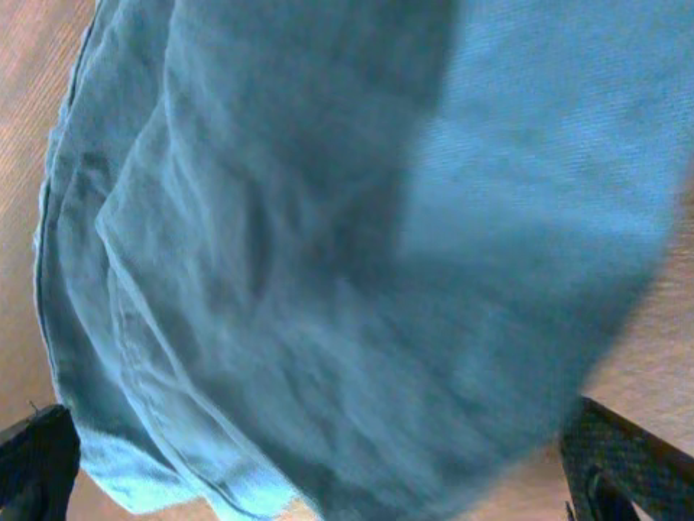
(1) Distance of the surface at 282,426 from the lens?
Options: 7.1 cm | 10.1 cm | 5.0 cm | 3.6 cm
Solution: 10.1 cm
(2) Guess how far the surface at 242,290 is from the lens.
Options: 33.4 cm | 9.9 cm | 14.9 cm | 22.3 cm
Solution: 9.9 cm
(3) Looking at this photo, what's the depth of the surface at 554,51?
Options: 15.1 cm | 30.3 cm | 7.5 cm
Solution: 7.5 cm
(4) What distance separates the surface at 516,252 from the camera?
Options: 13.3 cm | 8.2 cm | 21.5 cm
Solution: 8.2 cm
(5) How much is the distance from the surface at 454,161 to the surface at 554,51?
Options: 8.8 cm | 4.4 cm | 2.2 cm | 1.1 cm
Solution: 2.2 cm
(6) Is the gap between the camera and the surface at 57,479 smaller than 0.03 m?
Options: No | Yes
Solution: No
